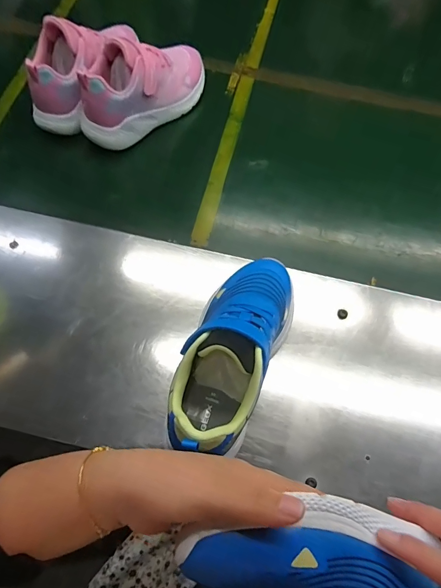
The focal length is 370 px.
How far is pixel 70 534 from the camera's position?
22.6cm

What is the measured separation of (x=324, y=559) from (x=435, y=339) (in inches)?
12.49

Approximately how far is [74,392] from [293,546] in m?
0.29

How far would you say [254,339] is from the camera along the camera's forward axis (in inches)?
12.48

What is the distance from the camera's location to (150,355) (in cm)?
41.8

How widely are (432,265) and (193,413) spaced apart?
382 millimetres

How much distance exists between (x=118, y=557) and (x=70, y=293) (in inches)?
12.22

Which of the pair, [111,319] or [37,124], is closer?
[111,319]

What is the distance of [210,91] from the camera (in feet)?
2.17

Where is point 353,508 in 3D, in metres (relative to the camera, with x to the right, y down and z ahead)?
(0.083, 0.133, 0.207)

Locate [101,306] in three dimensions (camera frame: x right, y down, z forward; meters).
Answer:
(-0.140, 0.019, 0.451)

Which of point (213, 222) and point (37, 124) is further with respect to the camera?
point (37, 124)

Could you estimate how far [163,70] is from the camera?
1.933ft

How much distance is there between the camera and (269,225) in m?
0.54

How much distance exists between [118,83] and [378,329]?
0.49 m

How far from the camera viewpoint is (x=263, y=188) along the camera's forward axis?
1.889ft

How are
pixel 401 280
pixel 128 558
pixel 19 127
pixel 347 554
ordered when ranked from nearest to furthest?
pixel 347 554
pixel 128 558
pixel 401 280
pixel 19 127

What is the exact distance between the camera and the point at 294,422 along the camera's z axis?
37.7 centimetres

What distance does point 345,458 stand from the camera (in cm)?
35.4

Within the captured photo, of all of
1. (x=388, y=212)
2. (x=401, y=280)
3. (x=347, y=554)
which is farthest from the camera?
(x=388, y=212)

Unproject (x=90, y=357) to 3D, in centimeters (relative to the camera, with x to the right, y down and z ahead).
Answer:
(-14.4, 7.4, 41.7)

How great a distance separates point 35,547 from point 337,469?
27.4cm
